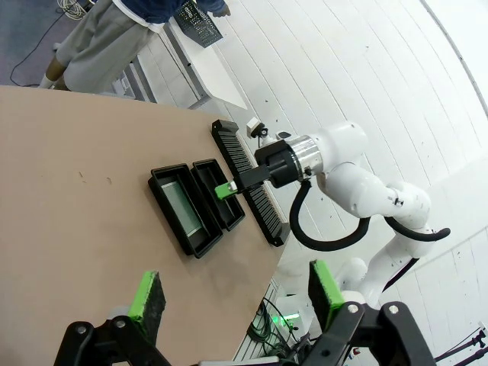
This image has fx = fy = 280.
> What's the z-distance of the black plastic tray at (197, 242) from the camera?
56.5 cm
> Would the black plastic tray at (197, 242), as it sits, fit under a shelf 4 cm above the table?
yes
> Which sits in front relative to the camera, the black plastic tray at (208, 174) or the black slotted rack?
the black plastic tray
